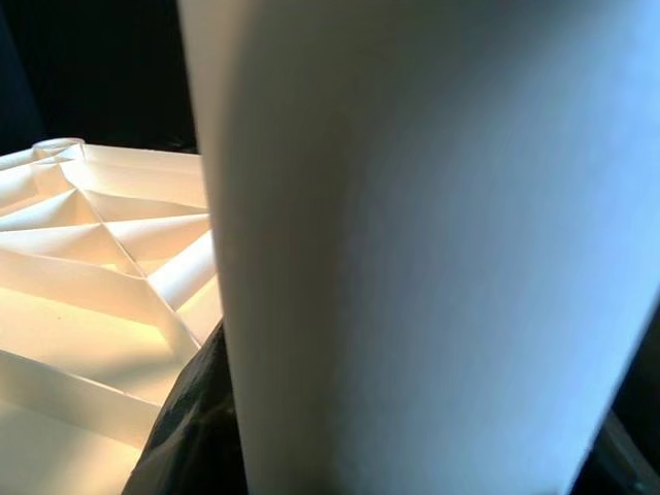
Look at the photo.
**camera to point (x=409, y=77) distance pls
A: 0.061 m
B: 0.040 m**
B

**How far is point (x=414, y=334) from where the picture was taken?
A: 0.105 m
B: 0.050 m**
B

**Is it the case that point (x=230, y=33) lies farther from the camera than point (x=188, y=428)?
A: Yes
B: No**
B

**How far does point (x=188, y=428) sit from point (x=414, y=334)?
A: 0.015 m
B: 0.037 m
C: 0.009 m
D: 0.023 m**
B

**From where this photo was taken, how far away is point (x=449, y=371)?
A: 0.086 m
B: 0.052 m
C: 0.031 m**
B

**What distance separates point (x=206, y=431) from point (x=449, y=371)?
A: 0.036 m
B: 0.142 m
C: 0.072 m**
A

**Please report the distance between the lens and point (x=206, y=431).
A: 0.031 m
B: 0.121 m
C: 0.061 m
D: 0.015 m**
C

